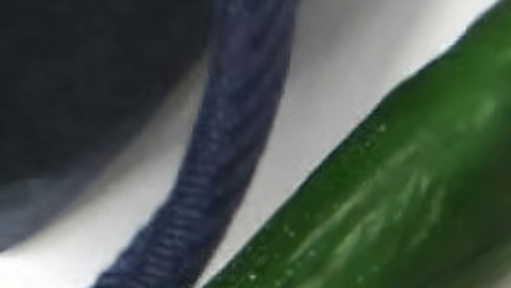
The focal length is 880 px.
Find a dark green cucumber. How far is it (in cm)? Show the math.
Location: (479, 153)
Endpoints: (347, 139), (494, 287)
Span in the image = sqrt((494 - 347)^2 + (287 - 139)^2) = 209 px
Actual span: about 4.2 cm
Distance from the camera = focal length * actual span / span in the image = 880 * 4.2 / 209 = 17.7 cm
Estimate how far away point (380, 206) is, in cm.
17.5
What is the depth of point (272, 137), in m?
0.239
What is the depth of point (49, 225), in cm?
28.2
